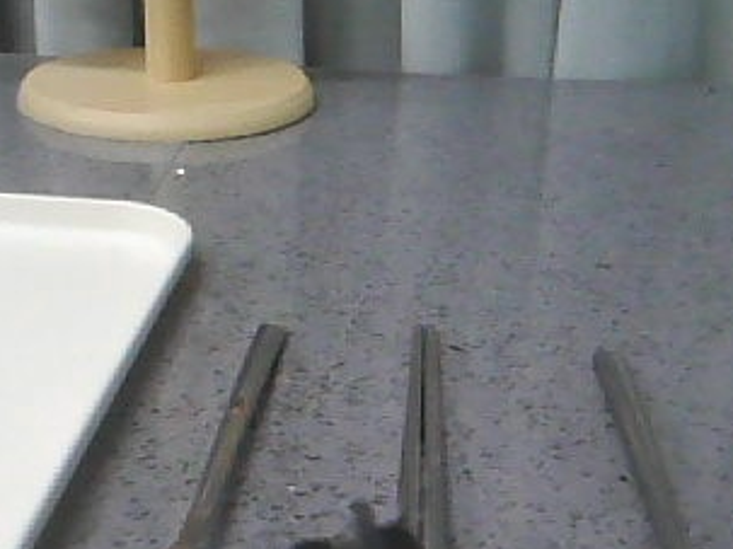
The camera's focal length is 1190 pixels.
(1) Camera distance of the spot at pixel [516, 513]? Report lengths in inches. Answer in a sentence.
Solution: Relative to the camera, the spot at pixel [516, 513] sits at a depth of 11.3 in.
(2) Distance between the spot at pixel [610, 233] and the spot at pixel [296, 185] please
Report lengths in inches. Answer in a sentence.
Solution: The distance of the spot at pixel [610, 233] from the spot at pixel [296, 185] is about 5.2 in.
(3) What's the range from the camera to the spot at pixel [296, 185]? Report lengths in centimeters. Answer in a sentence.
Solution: The range from the camera to the spot at pixel [296, 185] is 50.5 cm.
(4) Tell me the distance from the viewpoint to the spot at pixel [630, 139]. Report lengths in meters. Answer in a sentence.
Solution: In this image, the depth of the spot at pixel [630, 139] is roughly 0.586 m.
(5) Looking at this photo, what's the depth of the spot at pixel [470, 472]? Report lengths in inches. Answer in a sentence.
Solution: The estimated depth of the spot at pixel [470, 472] from the camera is 12.0 in.
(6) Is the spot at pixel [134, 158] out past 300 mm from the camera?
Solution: yes
